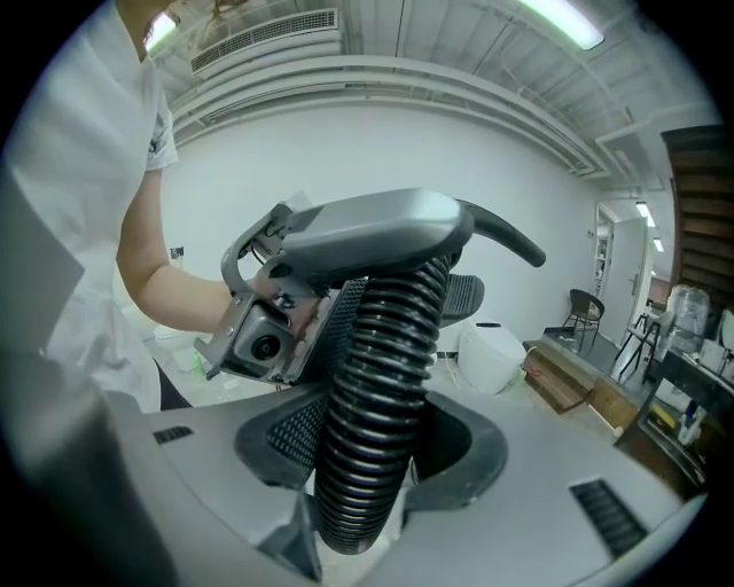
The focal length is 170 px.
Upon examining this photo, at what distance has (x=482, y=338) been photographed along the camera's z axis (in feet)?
4.154

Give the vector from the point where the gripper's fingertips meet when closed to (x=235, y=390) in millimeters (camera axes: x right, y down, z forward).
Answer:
(-999, 661, 908)

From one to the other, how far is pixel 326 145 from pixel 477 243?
1682 mm

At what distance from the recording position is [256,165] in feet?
4.243

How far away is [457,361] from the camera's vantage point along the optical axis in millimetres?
1700

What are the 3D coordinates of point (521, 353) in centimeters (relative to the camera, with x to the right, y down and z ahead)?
(119.0, 45.7, 106.5)

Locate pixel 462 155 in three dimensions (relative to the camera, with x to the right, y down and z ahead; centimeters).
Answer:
(87.9, -132.4, 125.3)

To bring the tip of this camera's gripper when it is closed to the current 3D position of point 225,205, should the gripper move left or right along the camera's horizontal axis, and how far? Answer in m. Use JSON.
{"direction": "left", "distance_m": 1.502}

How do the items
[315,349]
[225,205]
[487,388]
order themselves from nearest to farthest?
[315,349]
[487,388]
[225,205]

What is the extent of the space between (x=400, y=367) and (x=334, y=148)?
184.0 cm

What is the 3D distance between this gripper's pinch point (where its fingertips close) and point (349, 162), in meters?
1.728

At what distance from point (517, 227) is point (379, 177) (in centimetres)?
148.8

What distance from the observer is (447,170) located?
130.1 centimetres

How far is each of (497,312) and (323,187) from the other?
2137 mm

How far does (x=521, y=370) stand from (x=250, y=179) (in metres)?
3.273

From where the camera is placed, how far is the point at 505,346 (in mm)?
1157

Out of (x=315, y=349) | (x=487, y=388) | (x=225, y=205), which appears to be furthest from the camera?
(x=225, y=205)

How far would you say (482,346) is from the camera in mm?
1245

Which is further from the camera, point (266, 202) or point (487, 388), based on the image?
point (266, 202)

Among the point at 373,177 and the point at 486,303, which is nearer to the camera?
the point at 373,177

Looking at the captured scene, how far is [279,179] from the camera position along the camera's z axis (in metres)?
1.338

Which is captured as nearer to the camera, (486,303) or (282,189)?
(282,189)

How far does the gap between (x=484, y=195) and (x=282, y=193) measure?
1.902m

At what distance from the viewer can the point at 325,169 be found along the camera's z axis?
1.322 metres

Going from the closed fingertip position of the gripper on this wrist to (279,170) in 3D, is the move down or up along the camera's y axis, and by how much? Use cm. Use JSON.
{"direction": "up", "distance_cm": 123.4}

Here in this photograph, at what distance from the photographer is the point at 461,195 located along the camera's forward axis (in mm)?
1356

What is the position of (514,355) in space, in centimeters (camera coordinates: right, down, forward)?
(109.6, 45.9, 104.8)
